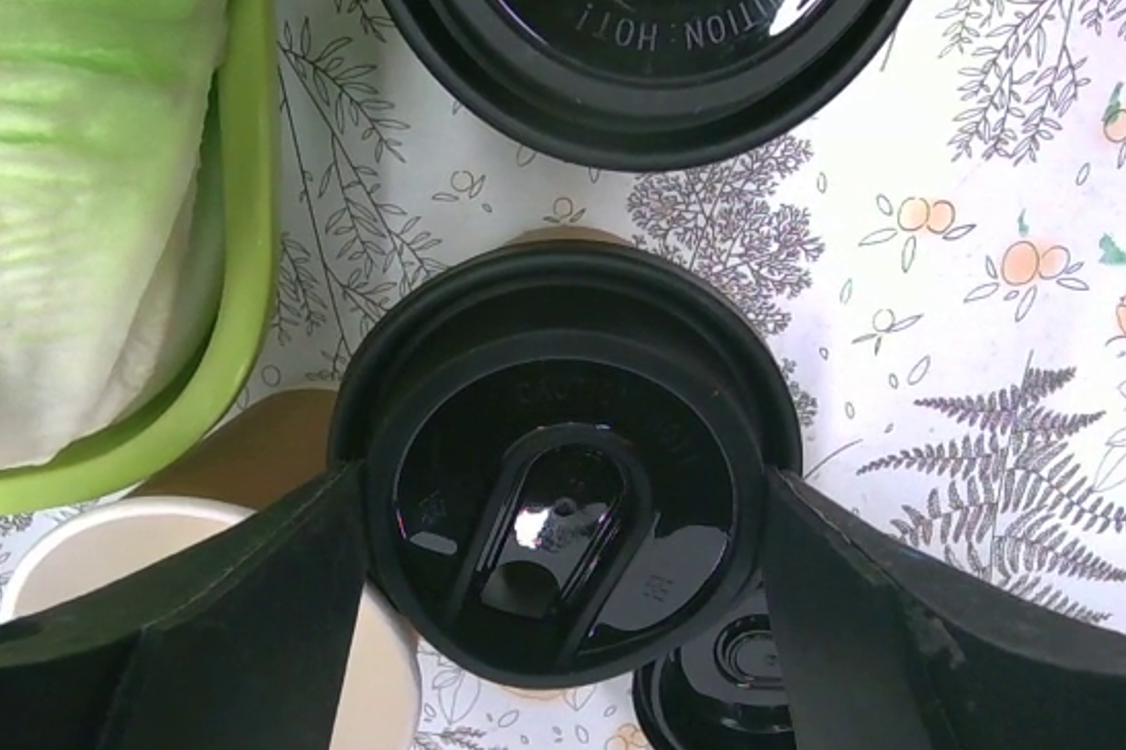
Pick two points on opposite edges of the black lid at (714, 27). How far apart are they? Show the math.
Real size: about 7.4 cm
Opposite edges: (400, 27), (892, 27)
Size in the image = 892 - 400 = 492 px
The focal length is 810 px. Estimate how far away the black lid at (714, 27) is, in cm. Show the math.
Depth = focal length * real size / size in the image = 810 * 7.4 / 492 = 12.2 cm
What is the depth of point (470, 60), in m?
0.122
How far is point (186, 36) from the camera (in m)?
0.107
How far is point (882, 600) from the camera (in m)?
0.089
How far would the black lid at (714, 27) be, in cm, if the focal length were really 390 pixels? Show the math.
Depth = focal length * real size / size in the image = 390 * 7.4 / 492 = 5.9 cm
